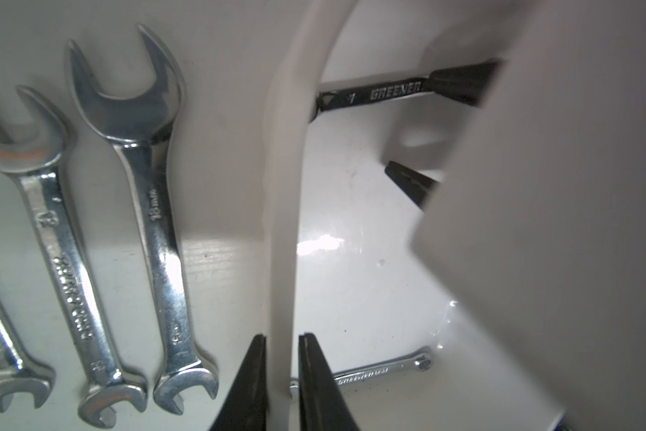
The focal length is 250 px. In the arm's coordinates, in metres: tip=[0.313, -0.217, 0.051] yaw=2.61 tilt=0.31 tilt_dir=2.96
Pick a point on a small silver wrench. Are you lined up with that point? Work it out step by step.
Small silver wrench: pixel (19, 373)
Where the gripper would land: (265, 276)
Gap right in the picture ≈ -0.111 m
Gap up in the picture ≈ -0.026 m
Picture right, in the arm's axes = (cos(yaw), sin(yaw)) = (cos(2.61), sin(2.61)) = (-0.862, 0.507)
Picture up, in the arm's axes = (-sin(yaw), cos(yaw)) = (-0.507, -0.862)
Move = gap right · picture right + gap up · picture up = -0.111 · (-0.862, 0.507) + (-0.026) · (-0.507, -0.862) = (0.109, -0.034) m
New position = tip + move = (0.313, -0.217) + (0.109, -0.034) = (0.422, -0.251) m
Length of the move = √(0.109² + (-0.034)²) = 0.114 m
Lined up (within 0.02 m)? 0.114 ≥ 0.02, so no
